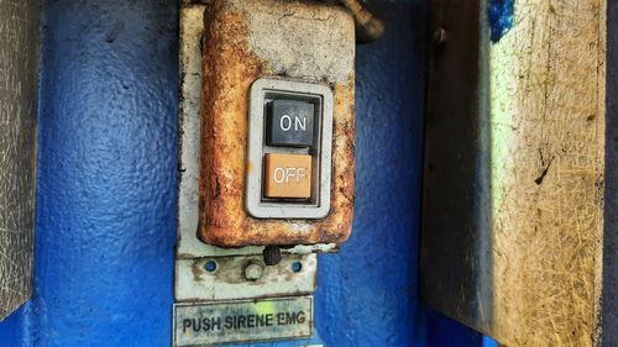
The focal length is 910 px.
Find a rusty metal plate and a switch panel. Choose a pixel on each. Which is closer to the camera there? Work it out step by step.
Rusty metal plate: pixel (241, 278), depth: about 46.0 cm
Switch panel: pixel (289, 150), depth: about 40.5 cm
Comparison: 40.5 < 46.0
Closer: switch panel
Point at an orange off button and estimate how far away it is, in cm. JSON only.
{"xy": [288, 175], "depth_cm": 40.0}
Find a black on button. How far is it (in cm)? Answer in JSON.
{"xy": [289, 122], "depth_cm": 40.2}
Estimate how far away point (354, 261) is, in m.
0.488
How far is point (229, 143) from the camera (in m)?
0.398
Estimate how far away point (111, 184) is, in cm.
44.6
